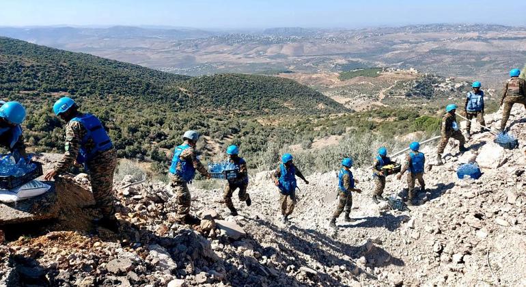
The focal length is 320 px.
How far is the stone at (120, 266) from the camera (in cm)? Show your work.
Edges: (105, 267), (132, 263)
Real span: about 29.8 cm
Span in the image = sqrt((132 - 105)^2 + (267 - 263)^2) = 27 px
Distance = focal length * real span / span in the image = 320 * 29.8 / 27 = 353.2 cm
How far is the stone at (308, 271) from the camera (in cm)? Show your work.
Edges: (299, 267), (317, 273)
Real span: about 31.3 cm
Span in the image = sqrt((317 - 299)^2 + (273 - 267)^2) = 19 px
Distance = focal length * real span / span in the image = 320 * 31.3 / 19 = 527.2 cm
